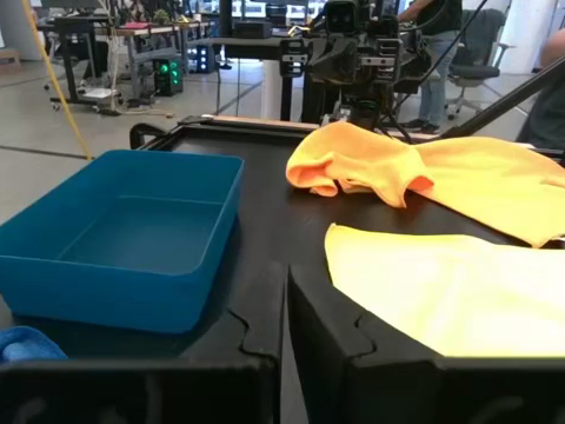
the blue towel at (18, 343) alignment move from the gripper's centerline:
181 mm to the left; 127 mm down
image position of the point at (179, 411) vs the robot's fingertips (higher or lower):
lower
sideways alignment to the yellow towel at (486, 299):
214 mm to the right
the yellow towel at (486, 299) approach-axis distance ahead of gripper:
215 mm
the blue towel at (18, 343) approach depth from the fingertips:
131 mm
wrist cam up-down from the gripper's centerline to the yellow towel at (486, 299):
142 mm down
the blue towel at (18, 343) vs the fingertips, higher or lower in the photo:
lower
